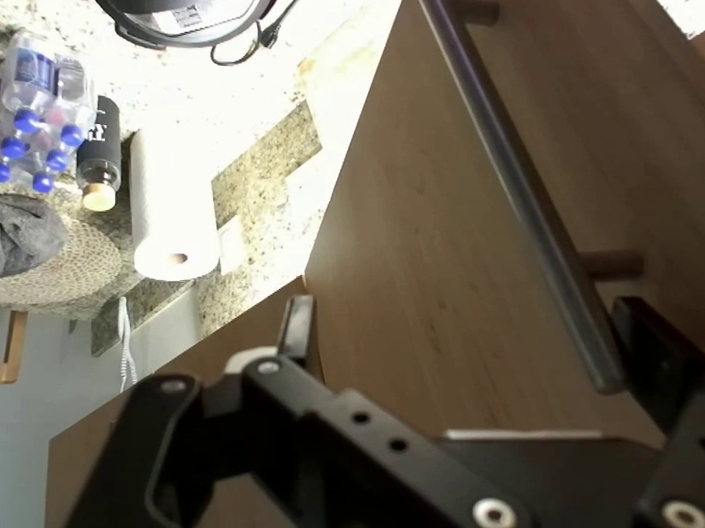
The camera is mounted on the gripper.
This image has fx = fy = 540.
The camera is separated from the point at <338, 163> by 0.95 m.
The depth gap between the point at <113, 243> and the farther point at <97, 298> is 0.19 m.
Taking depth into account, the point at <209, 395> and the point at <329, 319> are 0.37 m apart.
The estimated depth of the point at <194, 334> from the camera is 1.19 m.
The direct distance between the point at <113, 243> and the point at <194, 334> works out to 0.28 m.
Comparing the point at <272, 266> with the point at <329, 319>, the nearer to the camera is the point at <329, 319>.
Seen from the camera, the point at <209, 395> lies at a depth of 0.11 m.
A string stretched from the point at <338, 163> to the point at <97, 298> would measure 0.82 m.
